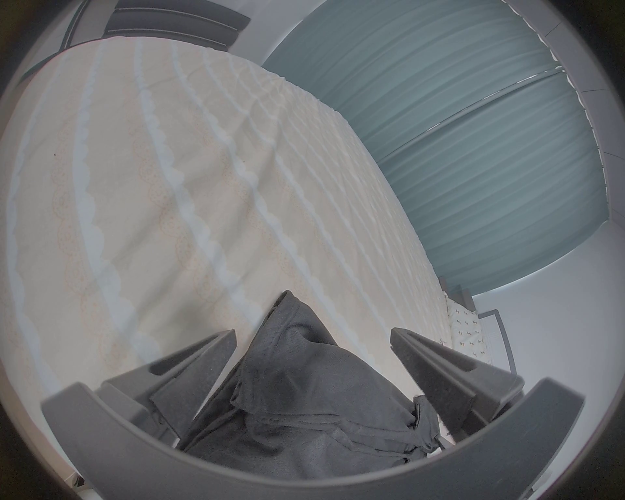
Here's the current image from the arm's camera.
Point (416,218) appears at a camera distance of 137.7 centimeters.
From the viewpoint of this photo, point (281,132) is 26.9 centimeters away.
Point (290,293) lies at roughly 15.4 centimeters from the camera.
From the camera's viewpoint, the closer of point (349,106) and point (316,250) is point (316,250).
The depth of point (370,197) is 50.3 centimeters.
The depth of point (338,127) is 66.6 centimeters.
